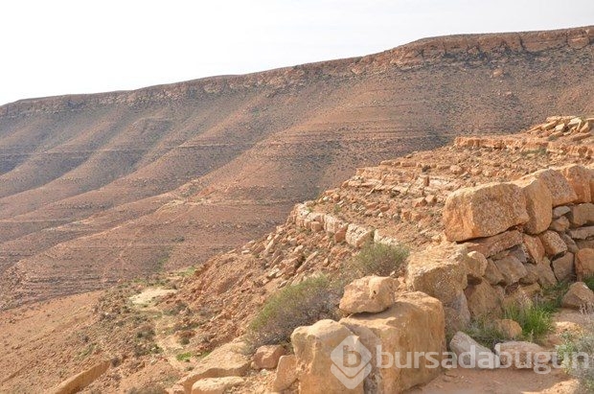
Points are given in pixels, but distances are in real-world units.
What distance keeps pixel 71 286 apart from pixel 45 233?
47.8 ft

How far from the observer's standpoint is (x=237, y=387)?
6.85 meters

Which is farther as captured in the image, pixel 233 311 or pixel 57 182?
pixel 57 182

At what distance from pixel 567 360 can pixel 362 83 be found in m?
52.6

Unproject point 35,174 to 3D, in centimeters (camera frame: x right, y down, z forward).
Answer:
(-3331, -281, 7144)

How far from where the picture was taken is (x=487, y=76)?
50.0 metres

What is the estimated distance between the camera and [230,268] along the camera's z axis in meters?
18.2

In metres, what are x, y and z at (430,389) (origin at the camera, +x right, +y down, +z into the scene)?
(1.45, 2.09, 6.07)

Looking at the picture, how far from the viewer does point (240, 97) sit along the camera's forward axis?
233 ft

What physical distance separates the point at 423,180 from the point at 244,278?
234 inches

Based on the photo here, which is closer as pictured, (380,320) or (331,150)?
(380,320)

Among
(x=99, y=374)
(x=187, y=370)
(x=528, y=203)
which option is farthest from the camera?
(x=99, y=374)

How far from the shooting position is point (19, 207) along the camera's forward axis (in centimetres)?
5591

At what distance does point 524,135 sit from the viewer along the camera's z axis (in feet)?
61.6

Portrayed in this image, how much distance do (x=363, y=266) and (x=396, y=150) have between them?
113 ft

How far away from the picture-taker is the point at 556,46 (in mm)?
49188

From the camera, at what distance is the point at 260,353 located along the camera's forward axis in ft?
24.8

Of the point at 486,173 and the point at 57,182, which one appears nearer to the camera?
the point at 486,173

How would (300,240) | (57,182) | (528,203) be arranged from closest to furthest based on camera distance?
(528,203) → (300,240) → (57,182)

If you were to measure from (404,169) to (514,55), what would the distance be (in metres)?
38.4

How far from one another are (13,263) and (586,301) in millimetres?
37333

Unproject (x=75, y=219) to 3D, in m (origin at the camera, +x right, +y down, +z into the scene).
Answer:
(-18.74, 1.86, 47.31)

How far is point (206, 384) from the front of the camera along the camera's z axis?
23.0ft
